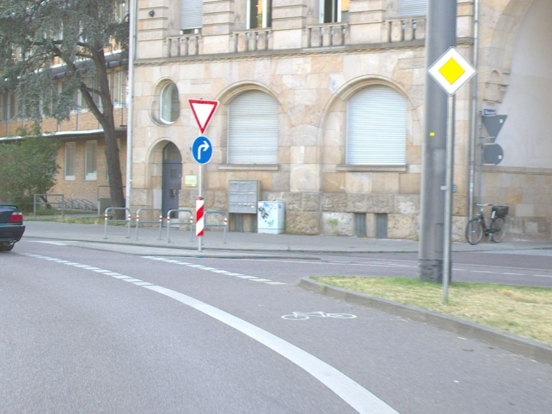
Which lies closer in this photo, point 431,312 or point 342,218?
point 431,312

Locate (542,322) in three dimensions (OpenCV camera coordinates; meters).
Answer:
(2.90, 1.25, 14.63)

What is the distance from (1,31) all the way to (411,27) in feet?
61.3

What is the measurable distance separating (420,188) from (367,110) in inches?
122

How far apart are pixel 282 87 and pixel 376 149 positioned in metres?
3.80

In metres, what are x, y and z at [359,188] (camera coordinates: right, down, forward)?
(2.44, -0.54, 39.37)

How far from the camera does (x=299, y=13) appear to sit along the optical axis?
133ft

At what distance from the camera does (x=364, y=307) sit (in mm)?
16497

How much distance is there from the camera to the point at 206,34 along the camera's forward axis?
43.2 m

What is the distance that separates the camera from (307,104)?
133 feet

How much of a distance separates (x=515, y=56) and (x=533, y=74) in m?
1.52

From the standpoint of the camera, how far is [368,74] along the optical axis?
3893cm

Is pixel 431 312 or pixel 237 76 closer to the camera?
pixel 431 312

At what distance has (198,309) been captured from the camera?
16486 millimetres

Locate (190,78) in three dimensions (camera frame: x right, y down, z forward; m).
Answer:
(-2.76, -4.13, 43.71)

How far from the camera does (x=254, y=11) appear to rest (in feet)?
139

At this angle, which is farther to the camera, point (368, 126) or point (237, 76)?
point (237, 76)

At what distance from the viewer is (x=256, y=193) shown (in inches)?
1639

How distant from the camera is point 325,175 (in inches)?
1575

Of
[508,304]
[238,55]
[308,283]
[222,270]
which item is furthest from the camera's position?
[238,55]

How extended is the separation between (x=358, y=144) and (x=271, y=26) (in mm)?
11072

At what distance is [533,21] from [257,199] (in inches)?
400

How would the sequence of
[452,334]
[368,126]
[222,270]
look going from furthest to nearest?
[368,126]
[222,270]
[452,334]
